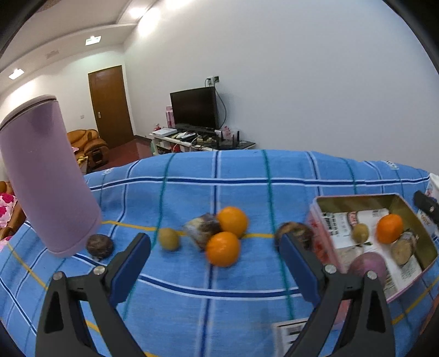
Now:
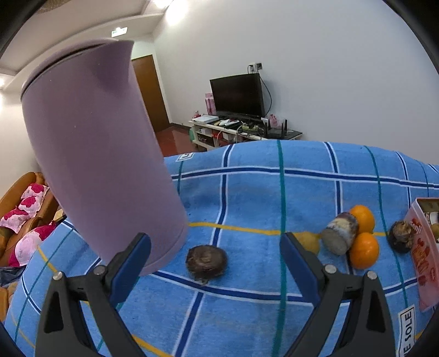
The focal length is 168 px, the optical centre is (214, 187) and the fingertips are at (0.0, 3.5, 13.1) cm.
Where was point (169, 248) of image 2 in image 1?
[83, 237]
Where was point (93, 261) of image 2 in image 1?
[40, 251]
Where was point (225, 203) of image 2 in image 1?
[125, 206]
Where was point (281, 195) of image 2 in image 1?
[160, 199]
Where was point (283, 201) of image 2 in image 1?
[161, 204]
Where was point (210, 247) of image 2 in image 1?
[103, 236]
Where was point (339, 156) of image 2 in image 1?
[223, 163]
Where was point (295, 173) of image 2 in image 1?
[176, 181]
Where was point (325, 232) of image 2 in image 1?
[183, 229]
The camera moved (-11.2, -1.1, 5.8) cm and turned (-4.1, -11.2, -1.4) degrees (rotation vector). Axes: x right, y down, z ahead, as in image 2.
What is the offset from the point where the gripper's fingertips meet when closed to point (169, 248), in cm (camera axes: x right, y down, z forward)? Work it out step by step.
Same point in image 1: (83, 237)
Lens distortion: too large to triangulate
Depth ≈ 17.2 cm
Right of the camera ≈ -5.0 cm
Down from the camera ≈ 6.7 cm
Offset = (right, down, depth) - fingertips = (-5.0, 6.7, 17.2) - (0.0, 3.5, 13.1) = (-5.0, 3.2, 4.1) cm
Between the fingers? no
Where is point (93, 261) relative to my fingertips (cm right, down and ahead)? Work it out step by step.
Same point in image 1: (40, 251)
Lens distortion: too large to triangulate
Depth ≈ 17.2 cm
Right of the camera ≈ -16.9 cm
Down from the camera ≈ 10.3 cm
Offset = (right, down, depth) - fingertips = (-16.9, 10.3, 17.2) - (0.0, 3.5, 13.1) = (-16.9, 6.8, 4.1) cm
Between the fingers? no
